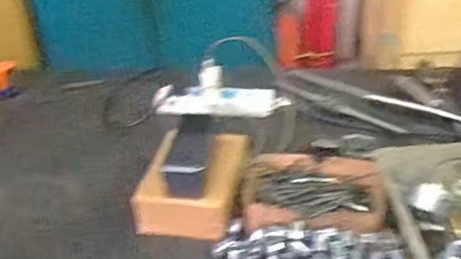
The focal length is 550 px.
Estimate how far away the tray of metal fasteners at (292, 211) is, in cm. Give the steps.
Edge pixels: (241, 192), (385, 196)
Physical span ≈ 18.6 cm
Span in the image = sqrt((385 - 241)^2 + (196 - 192)^2) = 144 px
Distance from the camera = focal length * physical span / span in the image = 550 * 18.6 / 144 = 71.0 cm
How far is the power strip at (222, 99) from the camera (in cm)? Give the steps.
Edge pixels: (152, 99), (290, 103)
Physical span ≈ 24.6 cm
Span in the image = sqrt((290 - 152)^2 + (103 - 99)^2) = 138 px
Distance from the camera = focal length * physical span / span in the image = 550 * 24.6 / 138 = 98.0 cm
